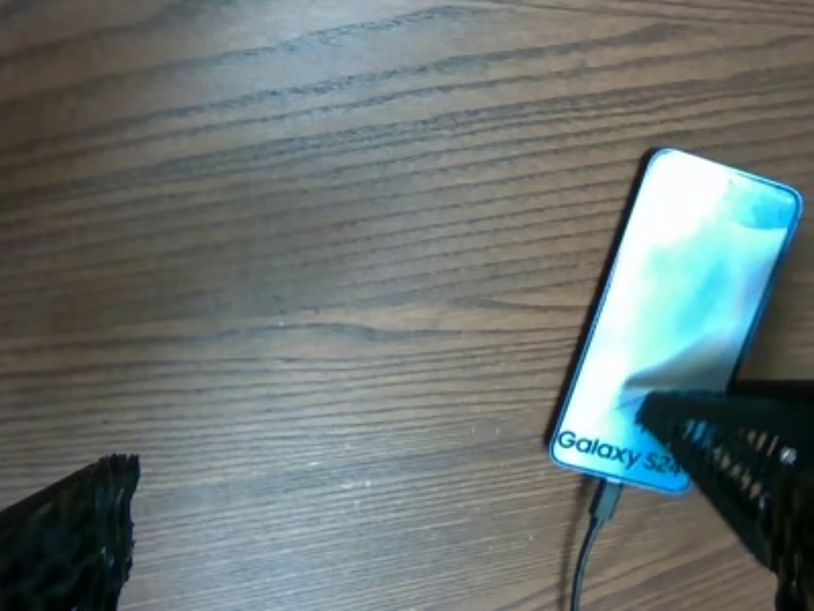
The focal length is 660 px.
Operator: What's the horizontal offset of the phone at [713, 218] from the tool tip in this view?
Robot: right 0.119 m
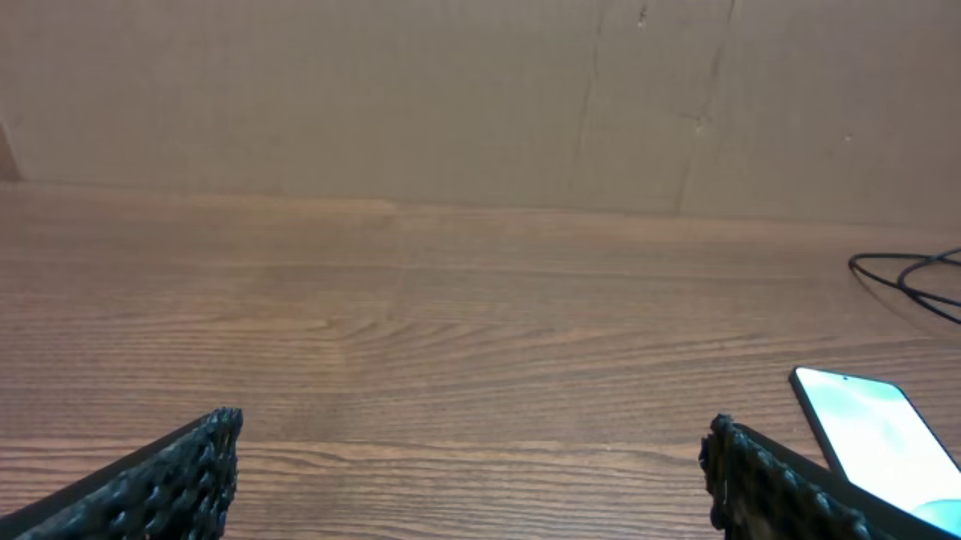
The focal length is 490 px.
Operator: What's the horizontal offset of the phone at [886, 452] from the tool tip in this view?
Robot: right 0.257 m
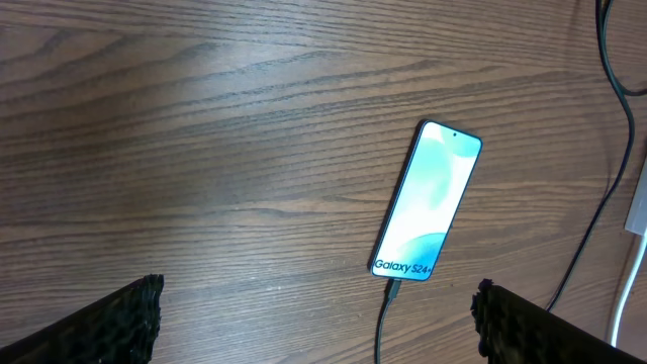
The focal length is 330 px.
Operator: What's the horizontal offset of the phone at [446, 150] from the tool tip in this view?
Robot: right 0.115 m
